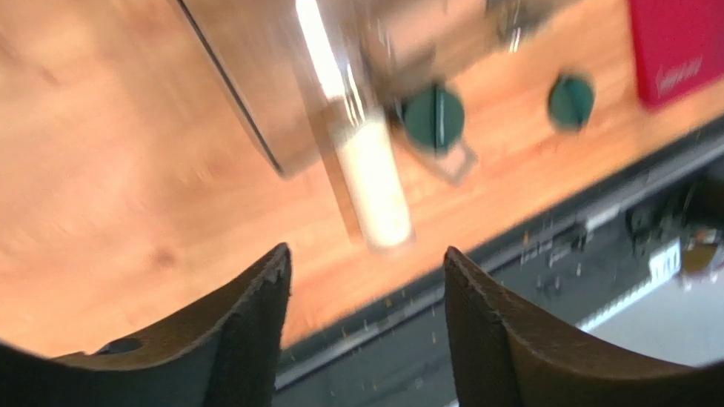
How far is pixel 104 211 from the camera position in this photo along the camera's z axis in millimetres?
334

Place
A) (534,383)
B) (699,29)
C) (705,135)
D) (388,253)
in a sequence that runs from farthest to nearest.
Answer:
(705,135)
(699,29)
(388,253)
(534,383)

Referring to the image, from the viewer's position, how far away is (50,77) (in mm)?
301

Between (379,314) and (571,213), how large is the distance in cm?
22.6

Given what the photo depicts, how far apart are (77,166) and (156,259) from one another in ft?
0.276

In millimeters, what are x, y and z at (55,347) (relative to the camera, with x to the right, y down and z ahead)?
(-219, 103, 346)

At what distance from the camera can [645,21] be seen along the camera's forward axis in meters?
0.454

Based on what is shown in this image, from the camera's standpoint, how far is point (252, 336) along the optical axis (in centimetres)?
10.1

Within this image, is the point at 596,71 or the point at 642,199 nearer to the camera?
the point at 596,71

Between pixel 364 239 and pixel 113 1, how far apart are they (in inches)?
9.86

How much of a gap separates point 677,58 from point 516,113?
195 millimetres

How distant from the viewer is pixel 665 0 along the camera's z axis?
1.501ft

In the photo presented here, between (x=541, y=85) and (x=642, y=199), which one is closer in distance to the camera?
(x=541, y=85)

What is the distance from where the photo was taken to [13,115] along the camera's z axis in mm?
300

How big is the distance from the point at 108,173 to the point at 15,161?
0.175 ft

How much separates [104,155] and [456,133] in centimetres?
25.2

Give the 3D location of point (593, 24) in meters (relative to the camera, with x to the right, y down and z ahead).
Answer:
(0.216, -0.167, 0.440)

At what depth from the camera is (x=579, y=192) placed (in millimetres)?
488

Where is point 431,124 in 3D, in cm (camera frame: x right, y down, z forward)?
(5.3, -6.0, 36.4)

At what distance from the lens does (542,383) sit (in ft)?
0.212

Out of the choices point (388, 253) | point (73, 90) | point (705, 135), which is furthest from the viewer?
point (705, 135)

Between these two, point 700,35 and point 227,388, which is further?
point 700,35

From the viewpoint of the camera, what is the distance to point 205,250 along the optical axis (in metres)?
0.366
